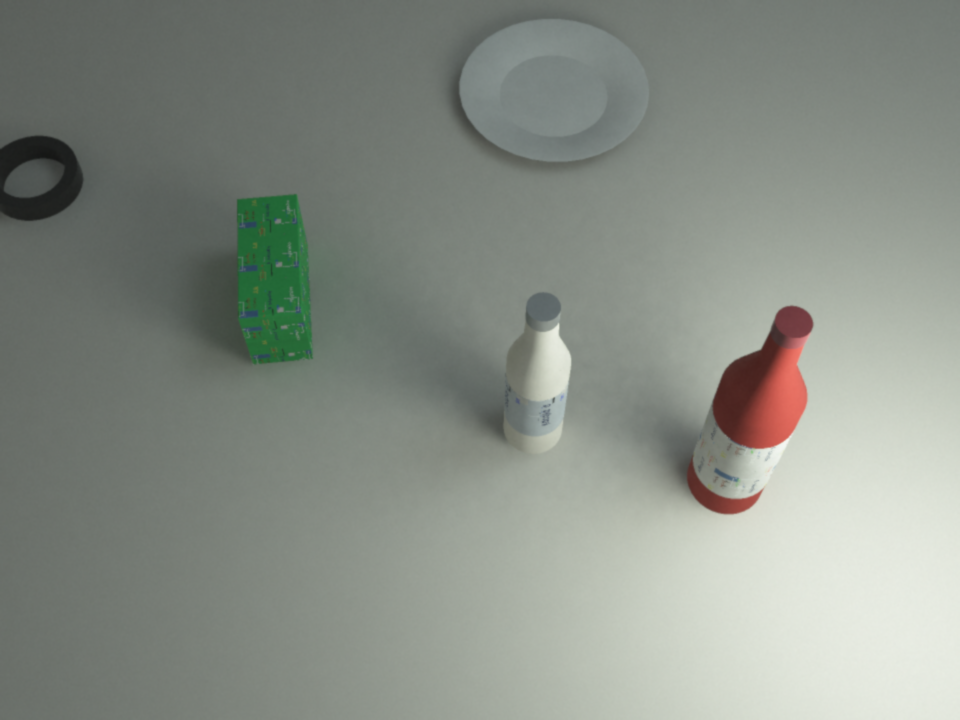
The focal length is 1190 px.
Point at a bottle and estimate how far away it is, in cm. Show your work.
Location: (751, 418)
Opposite edges: (717, 389), (794, 428)
Size in pixels = sqrt((794 - 717)^2 + (428 - 389)^2) = 86 px
Actual size: about 7.3 cm
Depth = focal length * actual size / size in pixels = 1190 * 7.3 / 86 = 101.0 cm
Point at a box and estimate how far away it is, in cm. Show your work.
Location: (273, 279)
Opposite edges: (269, 196), (276, 361)
Size in pixels = sqrt((276 - 269)^2 + (361 - 196)^2) = 165 px
Actual size: about 17.3 cm
Depth = focal length * actual size / size in pixels = 1190 * 17.3 / 165 = 124.8 cm
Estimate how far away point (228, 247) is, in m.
1.33
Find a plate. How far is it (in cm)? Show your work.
Location: (554, 90)
Opposite edges: (460, 90), (648, 90)
Size in pixels = 648 - 460 = 188 px
Actual size: about 22.6 cm
Depth = focal length * actual size / size in pixels = 1190 * 22.6 / 188 = 143.1 cm
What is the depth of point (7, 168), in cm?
137.7
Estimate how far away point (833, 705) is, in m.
1.08
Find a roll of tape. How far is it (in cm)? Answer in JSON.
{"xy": [51, 197], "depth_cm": 133.7}
